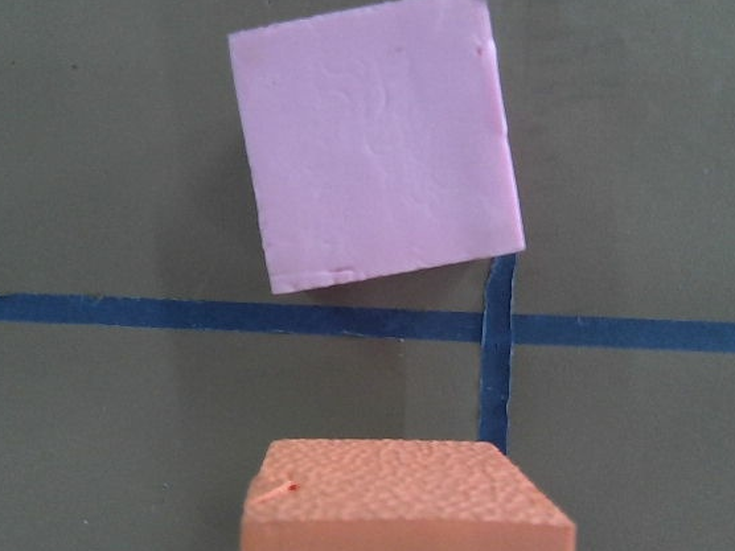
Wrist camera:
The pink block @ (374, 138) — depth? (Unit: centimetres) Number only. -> 12.7
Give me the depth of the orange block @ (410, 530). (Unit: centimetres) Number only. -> 8.9
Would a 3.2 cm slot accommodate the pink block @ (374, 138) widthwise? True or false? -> False
